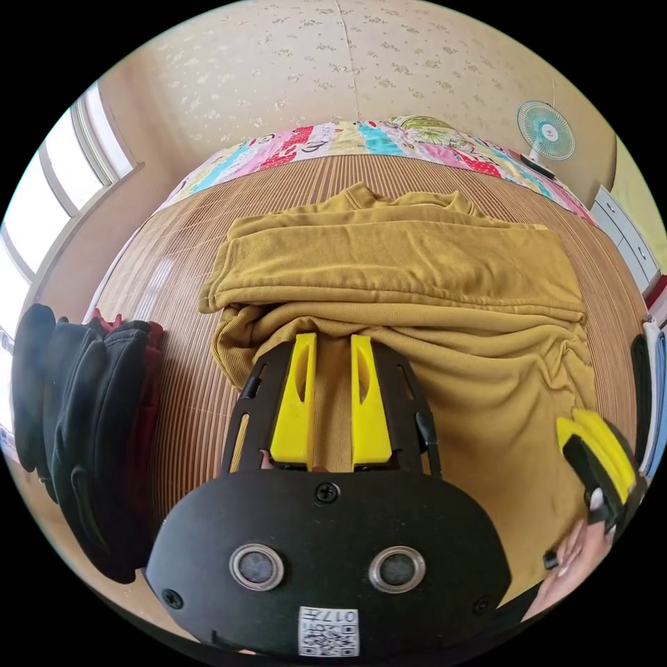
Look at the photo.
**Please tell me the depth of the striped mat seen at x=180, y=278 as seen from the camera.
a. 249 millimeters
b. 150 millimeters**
a. 249 millimeters

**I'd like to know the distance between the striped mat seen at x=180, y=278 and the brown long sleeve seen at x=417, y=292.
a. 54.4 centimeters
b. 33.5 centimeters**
b. 33.5 centimeters

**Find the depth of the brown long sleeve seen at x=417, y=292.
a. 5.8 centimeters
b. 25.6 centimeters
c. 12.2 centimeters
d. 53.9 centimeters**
c. 12.2 centimeters

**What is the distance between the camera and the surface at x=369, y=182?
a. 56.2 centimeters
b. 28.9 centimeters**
b. 28.9 centimeters

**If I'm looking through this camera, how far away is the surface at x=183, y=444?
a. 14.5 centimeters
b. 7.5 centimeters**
a. 14.5 centimeters

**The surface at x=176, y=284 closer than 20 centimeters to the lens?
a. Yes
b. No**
b. No

